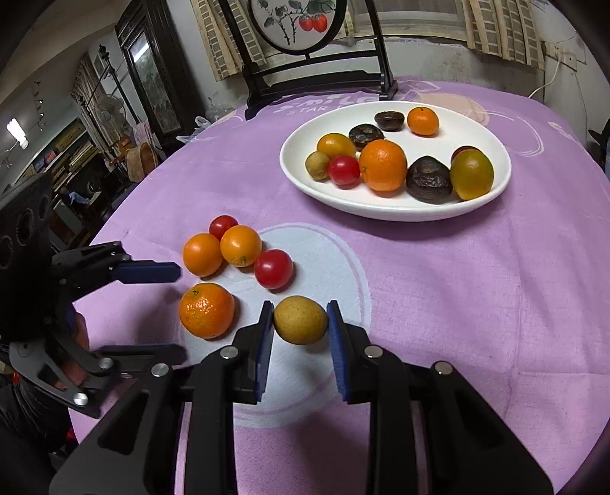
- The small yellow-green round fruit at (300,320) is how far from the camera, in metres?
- The range from the camera to the small yellow-green round fruit at (300,320) is 0.106m.
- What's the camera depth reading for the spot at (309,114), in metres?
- The spot at (309,114) appears at a camera distance of 0.385m.
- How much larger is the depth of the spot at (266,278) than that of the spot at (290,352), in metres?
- The extra depth of the spot at (266,278) over the spot at (290,352) is 0.022m.
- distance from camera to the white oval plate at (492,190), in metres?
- From the look of it, the white oval plate at (492,190) is 0.134m from the camera.
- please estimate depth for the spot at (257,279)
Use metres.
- Relative to the camera, the spot at (257,279) sits at a depth of 0.168m.
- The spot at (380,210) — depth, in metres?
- The spot at (380,210) is at a depth of 0.151m.
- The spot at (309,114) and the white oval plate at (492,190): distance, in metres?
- The actual distance between the spot at (309,114) and the white oval plate at (492,190) is close to 0.350m.
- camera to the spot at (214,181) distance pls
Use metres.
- The camera is separated from the spot at (214,181) by 0.324m.
